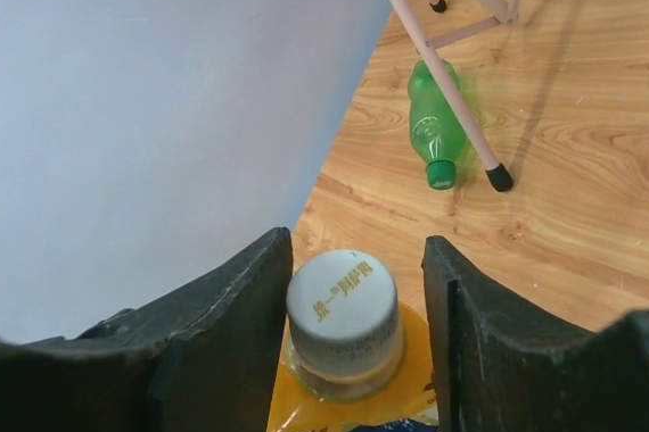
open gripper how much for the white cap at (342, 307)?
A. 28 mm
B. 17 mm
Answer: A. 28 mm
